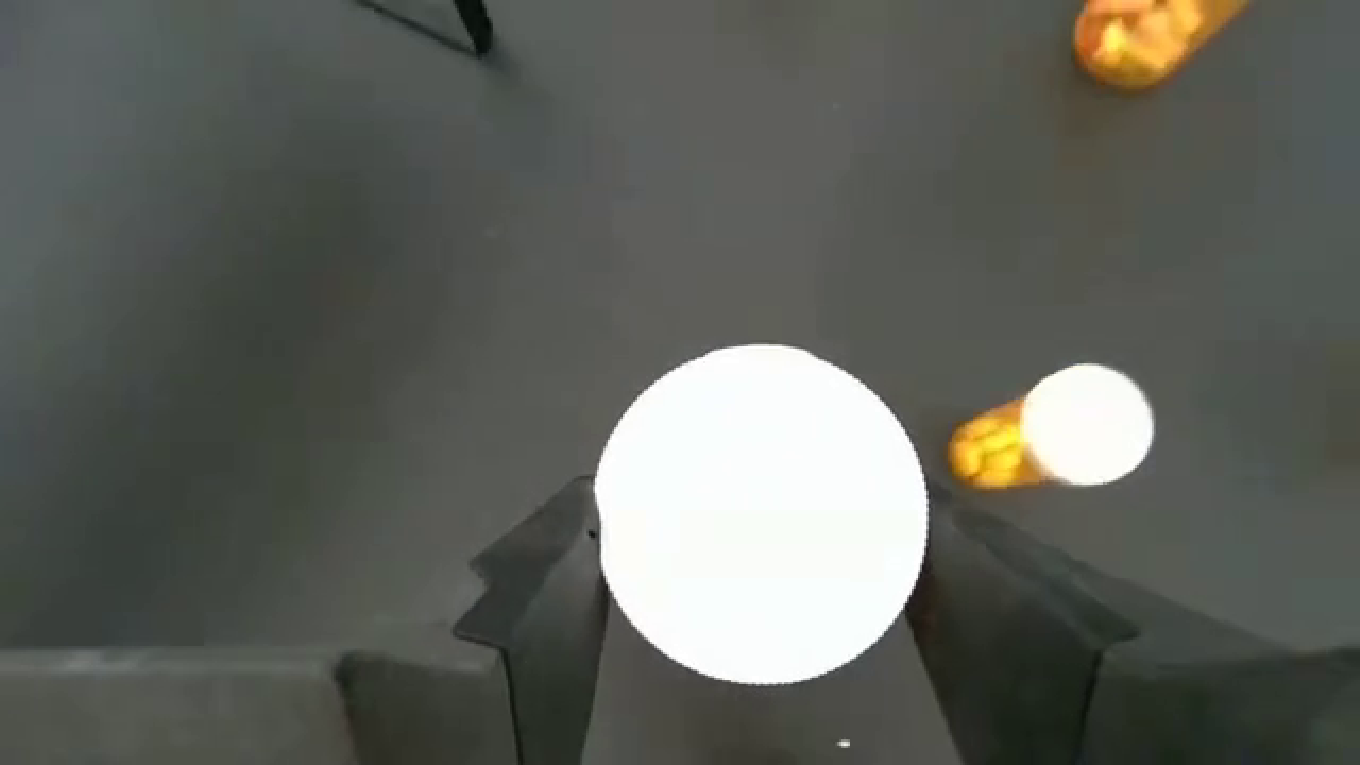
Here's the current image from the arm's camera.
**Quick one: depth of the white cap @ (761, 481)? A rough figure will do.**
0.09 m.

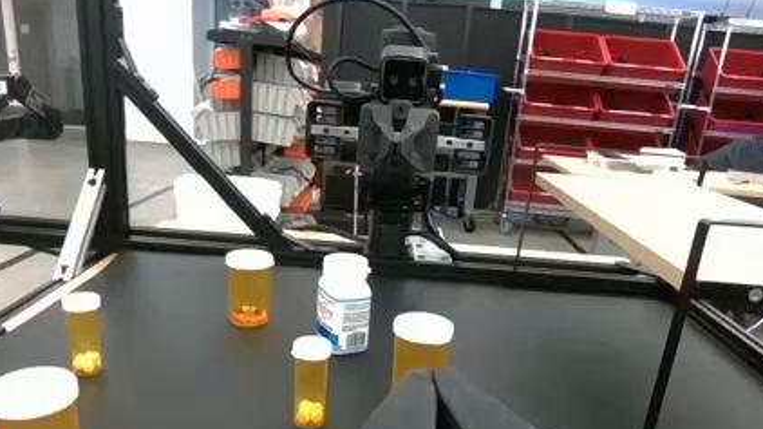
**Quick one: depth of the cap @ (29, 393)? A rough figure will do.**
0.32 m.

